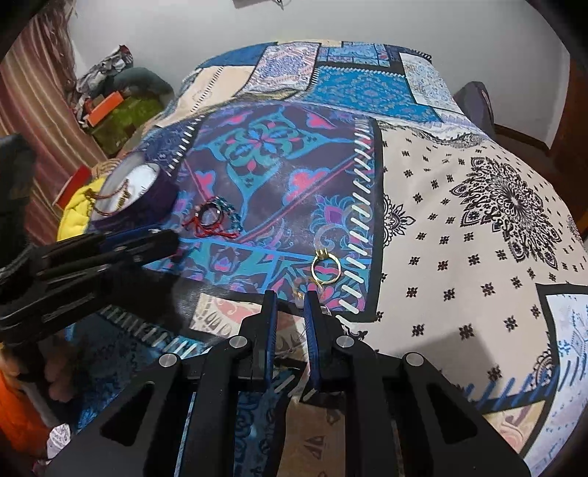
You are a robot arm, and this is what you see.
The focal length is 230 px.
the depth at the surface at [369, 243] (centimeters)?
About 14.5 centimeters.
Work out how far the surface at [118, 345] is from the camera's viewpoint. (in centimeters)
About 12.4 centimeters.
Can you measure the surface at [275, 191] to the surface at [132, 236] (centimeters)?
About 12.2 centimeters.
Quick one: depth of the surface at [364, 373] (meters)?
About 0.061 meters.
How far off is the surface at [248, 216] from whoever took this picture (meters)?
About 0.177 meters.
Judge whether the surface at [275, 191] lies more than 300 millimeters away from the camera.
No.
